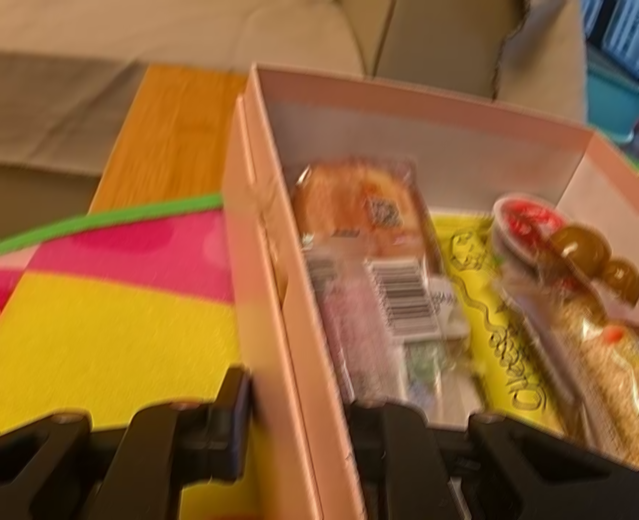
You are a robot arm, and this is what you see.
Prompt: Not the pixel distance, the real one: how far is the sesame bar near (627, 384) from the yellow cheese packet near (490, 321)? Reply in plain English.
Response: I'd say 58 mm.

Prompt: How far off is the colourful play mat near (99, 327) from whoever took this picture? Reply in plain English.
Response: Maybe 174 mm.

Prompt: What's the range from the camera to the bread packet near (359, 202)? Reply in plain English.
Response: 207 mm.

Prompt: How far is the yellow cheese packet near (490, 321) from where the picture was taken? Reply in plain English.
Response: Maybe 187 mm.

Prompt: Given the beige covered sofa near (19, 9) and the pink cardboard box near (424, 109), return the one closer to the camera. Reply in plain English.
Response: The pink cardboard box, by the look of it.

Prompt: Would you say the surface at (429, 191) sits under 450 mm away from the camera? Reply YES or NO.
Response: YES.

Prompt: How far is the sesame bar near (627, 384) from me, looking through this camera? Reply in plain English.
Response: Close to 169 mm.

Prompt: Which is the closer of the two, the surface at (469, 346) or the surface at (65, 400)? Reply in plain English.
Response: Closer: the surface at (65, 400)

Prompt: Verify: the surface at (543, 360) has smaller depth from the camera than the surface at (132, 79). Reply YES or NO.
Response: YES.

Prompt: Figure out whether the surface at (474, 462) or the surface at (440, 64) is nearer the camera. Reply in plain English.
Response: The closer one is the surface at (474, 462).

